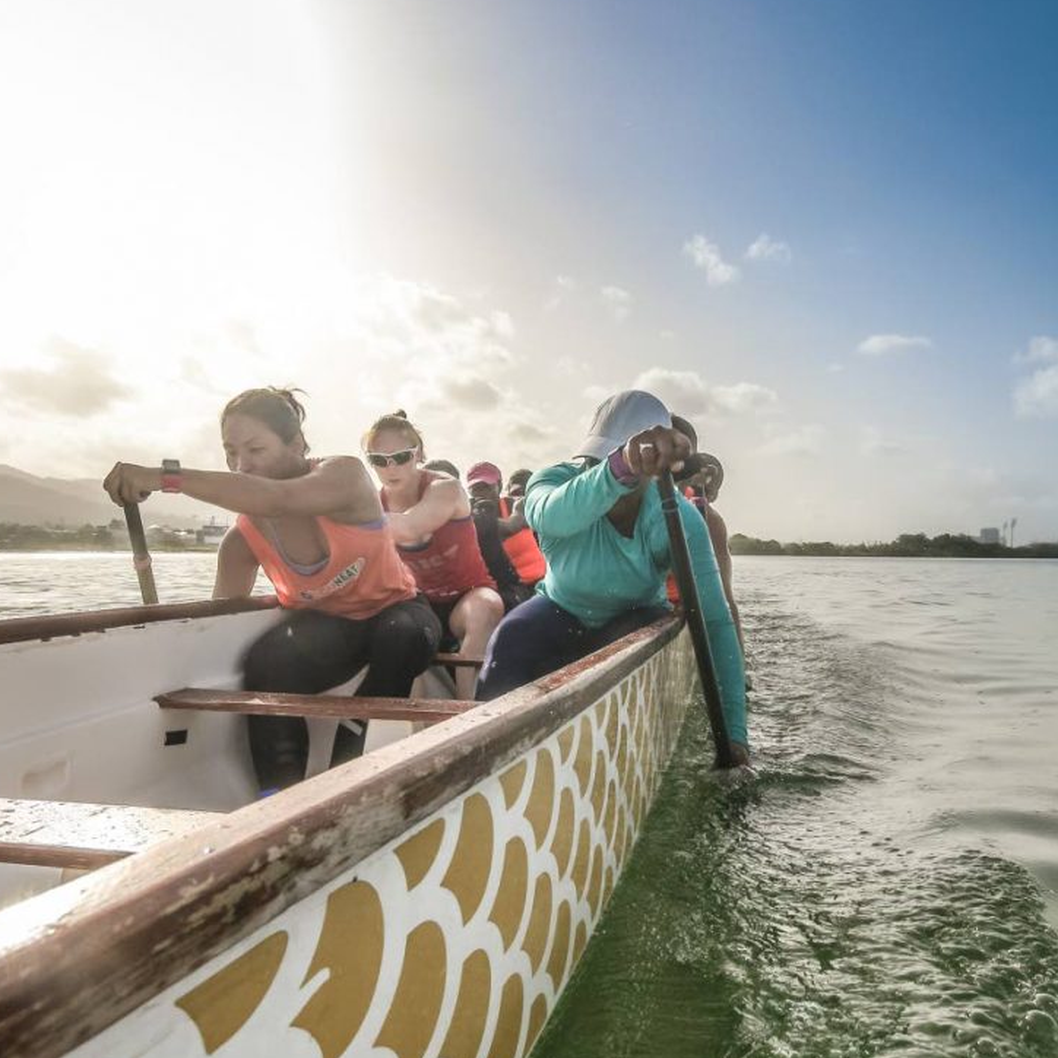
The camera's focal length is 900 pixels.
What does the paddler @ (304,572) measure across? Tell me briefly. Around 0.43 metres, I'd say.
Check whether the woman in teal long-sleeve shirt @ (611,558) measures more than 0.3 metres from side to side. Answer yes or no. Yes.
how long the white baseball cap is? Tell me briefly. close to 0.26 metres
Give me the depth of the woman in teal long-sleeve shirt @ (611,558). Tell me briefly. Maybe 2.23 metres.
